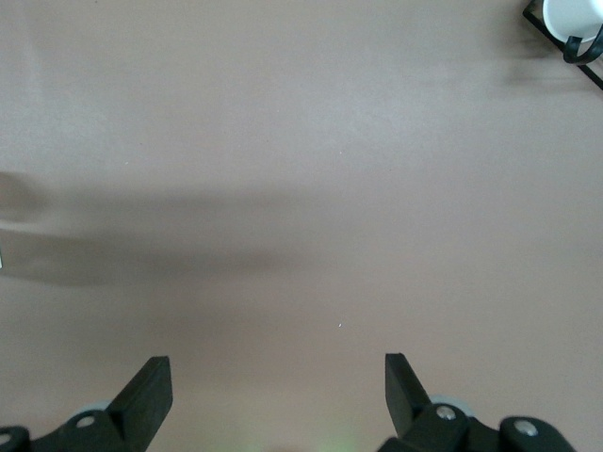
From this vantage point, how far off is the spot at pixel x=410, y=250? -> 59.6 centimeters
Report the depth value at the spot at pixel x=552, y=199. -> 57.0 centimeters
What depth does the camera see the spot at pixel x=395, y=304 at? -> 61.7 centimeters
